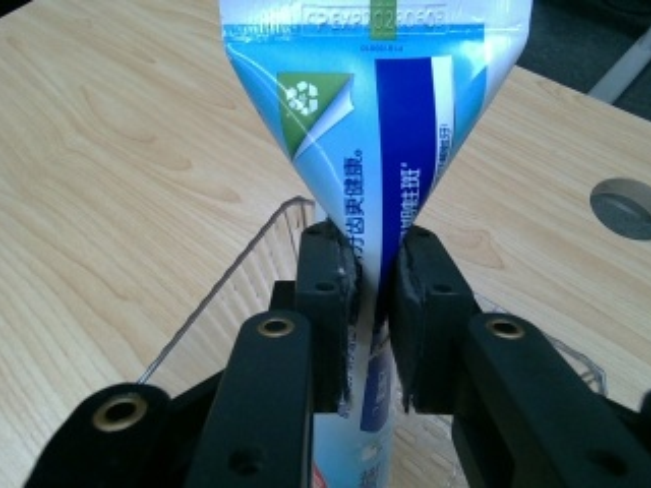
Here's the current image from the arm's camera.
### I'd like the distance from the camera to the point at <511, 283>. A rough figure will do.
0.26 m, roughly.

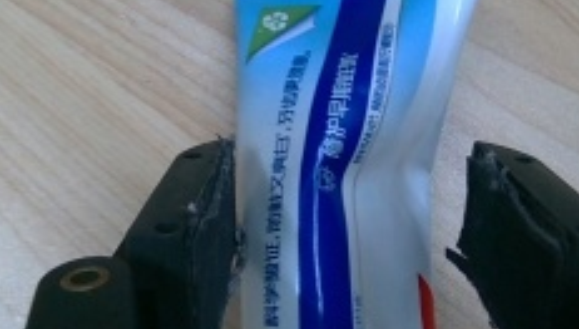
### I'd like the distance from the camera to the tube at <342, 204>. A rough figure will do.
0.10 m, roughly.

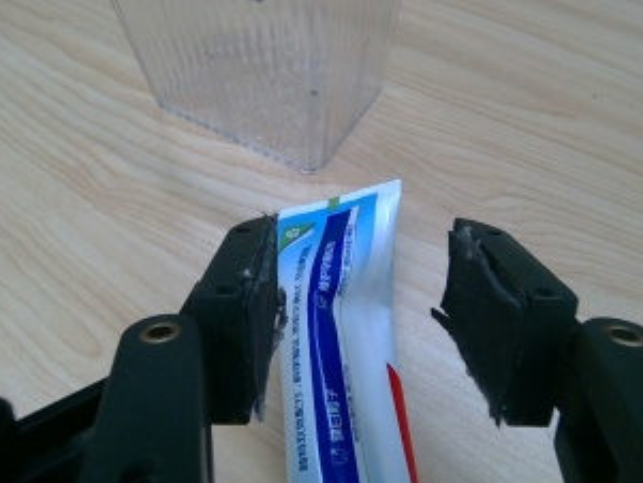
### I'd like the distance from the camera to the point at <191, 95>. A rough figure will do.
0.22 m, roughly.

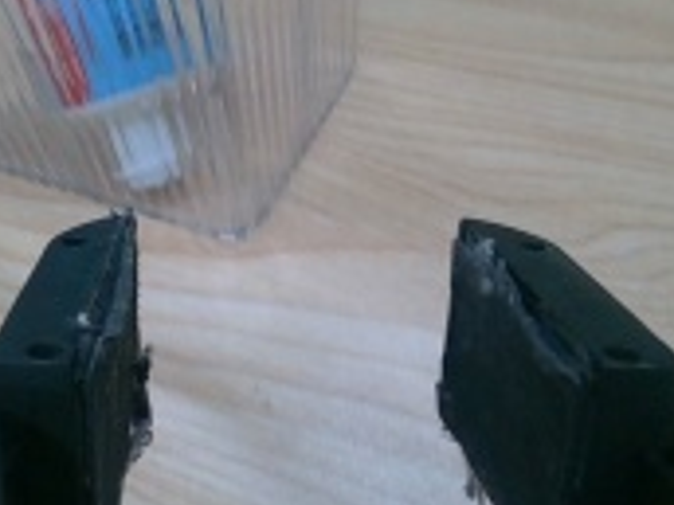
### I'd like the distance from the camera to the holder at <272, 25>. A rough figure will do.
0.18 m, roughly.

